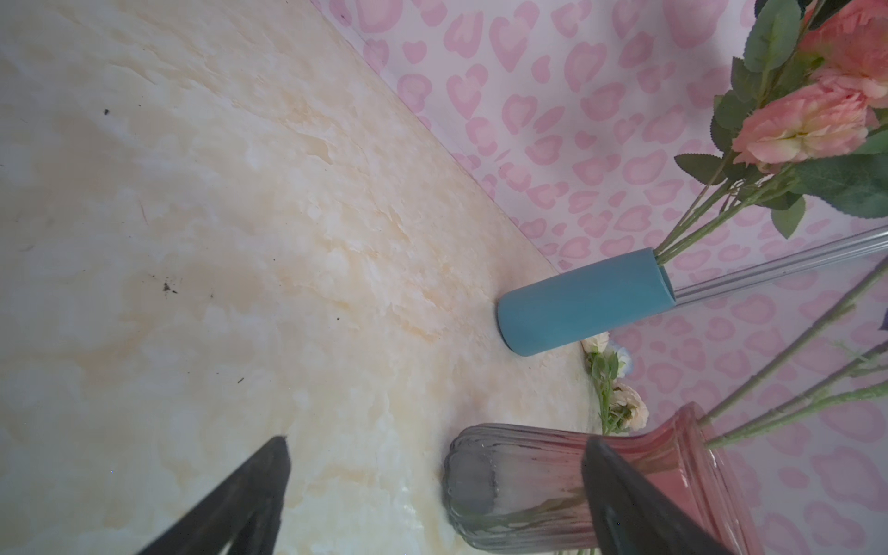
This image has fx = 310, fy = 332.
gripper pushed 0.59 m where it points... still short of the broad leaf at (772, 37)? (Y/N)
N

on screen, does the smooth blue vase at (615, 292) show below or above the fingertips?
The smooth blue vase at (615, 292) appears above the fingertips in the image.

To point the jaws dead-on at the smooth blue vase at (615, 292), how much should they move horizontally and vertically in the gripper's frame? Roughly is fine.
The alignment correction needed for the smooth blue vase at (615, 292) in gripper coordinates is 23 cm right and 10 cm down.

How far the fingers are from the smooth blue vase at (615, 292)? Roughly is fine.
Around 36 cm to the smooth blue vase at (615, 292).

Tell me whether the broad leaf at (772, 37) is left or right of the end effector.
Pretty sure it's right.

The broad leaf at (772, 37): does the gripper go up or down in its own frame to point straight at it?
In gripper coordinates, the vertical direction toward the broad leaf at (772, 37) is up.

